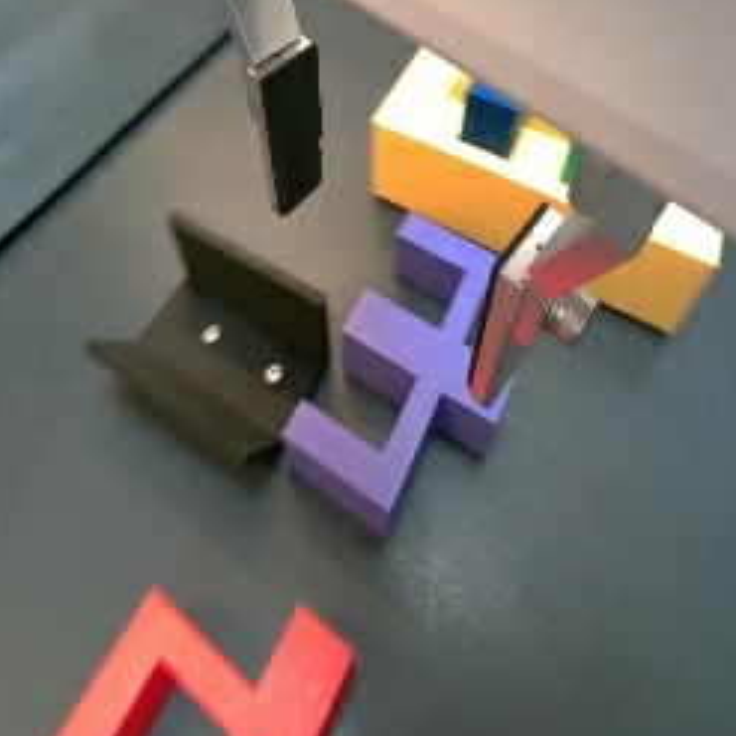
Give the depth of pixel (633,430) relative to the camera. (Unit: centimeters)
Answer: 29.1 centimeters.
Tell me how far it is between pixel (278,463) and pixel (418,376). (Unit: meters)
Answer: 0.093 meters.
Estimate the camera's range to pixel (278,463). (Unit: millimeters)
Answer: 280 millimeters.
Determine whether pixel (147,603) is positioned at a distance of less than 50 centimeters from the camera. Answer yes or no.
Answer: Yes.
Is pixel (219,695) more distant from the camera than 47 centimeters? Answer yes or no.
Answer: No.
